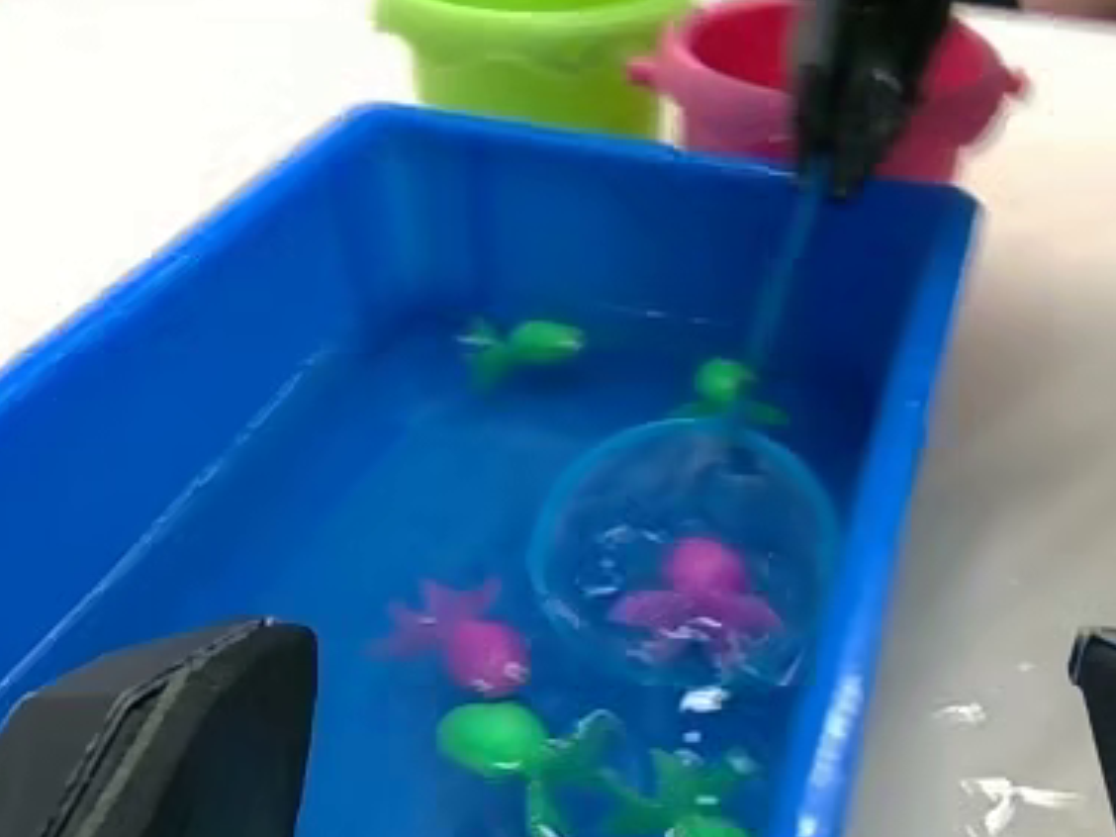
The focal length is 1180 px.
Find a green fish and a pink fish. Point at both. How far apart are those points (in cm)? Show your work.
Green fish: at (538, 339), depth ≈ 36.8 cm
Pink fish: at (485, 651), depth ≈ 26.5 cm
Offset in the image plane ≈ 9.2 cm
Depth offset = 36.8 - 26.5 = 10.3 cm
Total distance = sqrt(offset in the image plane^2 + depth offset^2) = sqrt(9.2^2 + 10.3^2) = 13.8 cm
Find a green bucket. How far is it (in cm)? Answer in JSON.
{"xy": [526, 25], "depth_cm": 37.5}
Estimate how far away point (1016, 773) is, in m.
0.26
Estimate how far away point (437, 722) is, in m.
0.25
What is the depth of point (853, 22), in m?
0.28
